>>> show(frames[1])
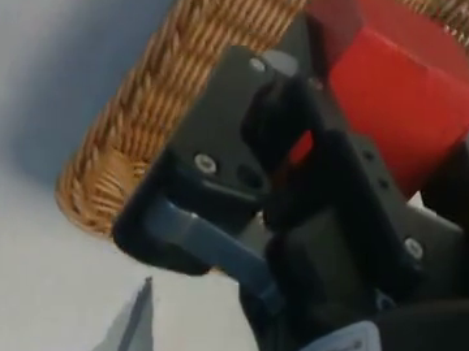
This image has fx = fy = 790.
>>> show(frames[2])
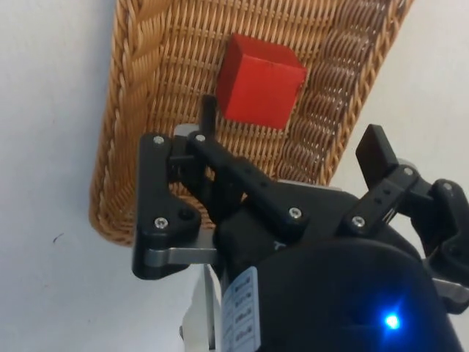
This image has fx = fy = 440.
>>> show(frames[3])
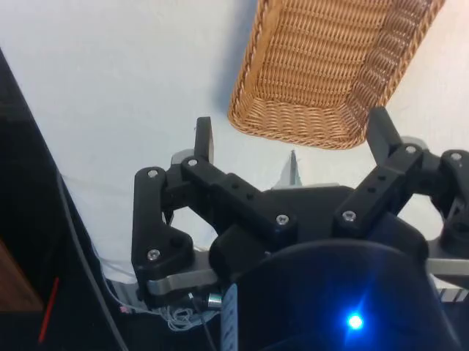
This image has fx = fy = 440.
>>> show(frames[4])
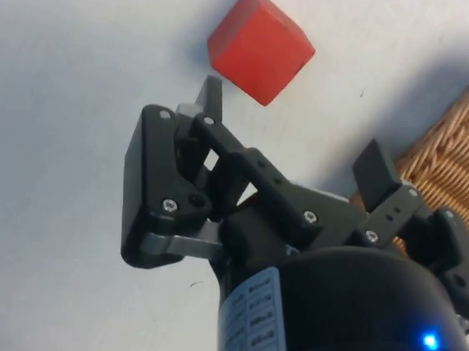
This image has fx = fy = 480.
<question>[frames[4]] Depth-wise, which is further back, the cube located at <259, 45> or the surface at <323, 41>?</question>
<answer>The surface at <323, 41>.</answer>
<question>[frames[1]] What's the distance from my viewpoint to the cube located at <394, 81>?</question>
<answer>Roughly 195 mm.</answer>
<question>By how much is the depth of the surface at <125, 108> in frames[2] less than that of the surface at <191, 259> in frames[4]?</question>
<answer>146 mm.</answer>
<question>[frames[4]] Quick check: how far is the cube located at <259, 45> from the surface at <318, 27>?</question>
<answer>Roughly 71 mm.</answer>
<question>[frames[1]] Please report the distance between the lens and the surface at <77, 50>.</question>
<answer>Roughly 434 mm.</answer>
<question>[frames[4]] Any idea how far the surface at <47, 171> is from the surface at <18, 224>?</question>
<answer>Roughly 65 mm.</answer>
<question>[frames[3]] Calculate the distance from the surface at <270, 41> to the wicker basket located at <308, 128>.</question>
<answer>Roughly 131 mm.</answer>
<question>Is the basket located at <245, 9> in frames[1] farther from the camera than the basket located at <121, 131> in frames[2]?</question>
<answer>Yes.</answer>
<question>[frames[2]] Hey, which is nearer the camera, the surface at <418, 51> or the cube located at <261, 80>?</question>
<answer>The cube located at <261, 80>.</answer>
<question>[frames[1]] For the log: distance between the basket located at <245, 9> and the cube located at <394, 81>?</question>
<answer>Roughly 248 mm.</answer>
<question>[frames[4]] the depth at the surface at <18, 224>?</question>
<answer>Roughly 429 mm.</answer>
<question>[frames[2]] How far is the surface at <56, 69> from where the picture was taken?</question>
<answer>Roughly 358 mm.</answer>
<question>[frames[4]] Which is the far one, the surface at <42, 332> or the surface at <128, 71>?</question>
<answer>The surface at <42, 332>.</answer>
